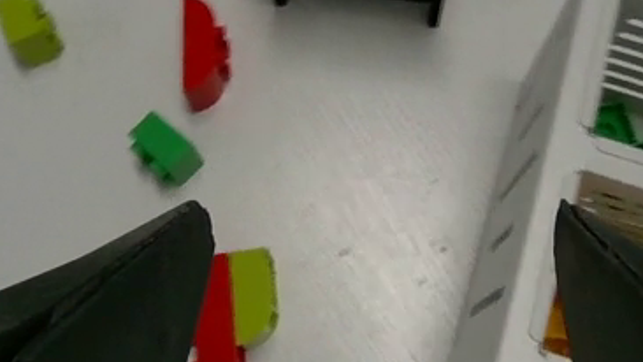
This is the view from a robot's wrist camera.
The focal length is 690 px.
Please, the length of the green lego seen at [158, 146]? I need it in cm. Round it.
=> Approx. 4 cm
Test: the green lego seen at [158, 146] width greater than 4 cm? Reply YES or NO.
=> NO
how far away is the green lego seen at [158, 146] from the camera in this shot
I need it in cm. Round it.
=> Approx. 37 cm
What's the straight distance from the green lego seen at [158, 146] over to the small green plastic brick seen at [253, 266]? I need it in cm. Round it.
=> Approx. 9 cm
